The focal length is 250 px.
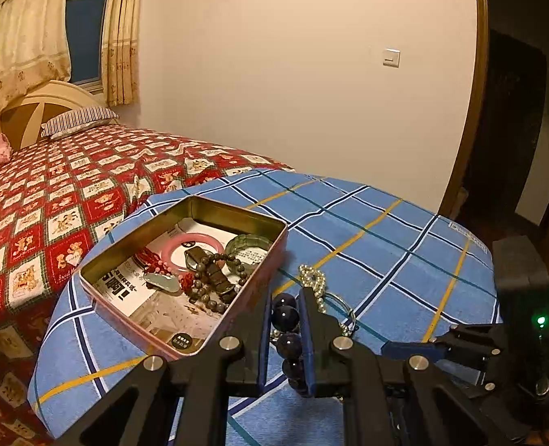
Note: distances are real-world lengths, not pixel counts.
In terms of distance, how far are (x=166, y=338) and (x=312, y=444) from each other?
0.490 feet

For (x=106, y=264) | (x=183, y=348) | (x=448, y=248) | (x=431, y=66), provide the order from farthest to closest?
(x=431, y=66), (x=448, y=248), (x=106, y=264), (x=183, y=348)

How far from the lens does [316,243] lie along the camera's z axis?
13.20 inches

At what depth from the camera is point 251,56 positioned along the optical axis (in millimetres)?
1433

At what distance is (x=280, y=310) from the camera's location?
0.11m

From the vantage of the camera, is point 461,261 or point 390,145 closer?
point 461,261

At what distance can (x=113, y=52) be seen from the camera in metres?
1.37

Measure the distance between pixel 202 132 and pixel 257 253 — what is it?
2015 millimetres

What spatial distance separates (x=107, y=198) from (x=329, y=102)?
1.25 metres

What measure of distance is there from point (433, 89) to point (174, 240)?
1.28m

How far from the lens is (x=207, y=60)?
65.86 inches

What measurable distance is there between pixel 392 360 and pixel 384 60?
1.38 meters

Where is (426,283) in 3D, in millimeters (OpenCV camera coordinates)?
(194, 77, 269)

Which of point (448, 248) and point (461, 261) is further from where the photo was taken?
point (448, 248)

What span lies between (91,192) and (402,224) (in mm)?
611

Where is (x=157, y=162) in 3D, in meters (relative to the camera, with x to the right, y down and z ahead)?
(-0.306, -0.160, 0.587)

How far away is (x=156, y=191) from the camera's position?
0.46 m

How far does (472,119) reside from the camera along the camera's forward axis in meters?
0.83

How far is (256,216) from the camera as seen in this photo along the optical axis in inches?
12.09

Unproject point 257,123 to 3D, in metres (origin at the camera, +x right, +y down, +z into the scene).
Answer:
(-0.122, -0.689, 1.642)

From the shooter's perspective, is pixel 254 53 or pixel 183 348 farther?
pixel 254 53

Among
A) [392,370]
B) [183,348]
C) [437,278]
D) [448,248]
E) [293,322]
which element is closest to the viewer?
[392,370]

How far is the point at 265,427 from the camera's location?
13.4 centimetres
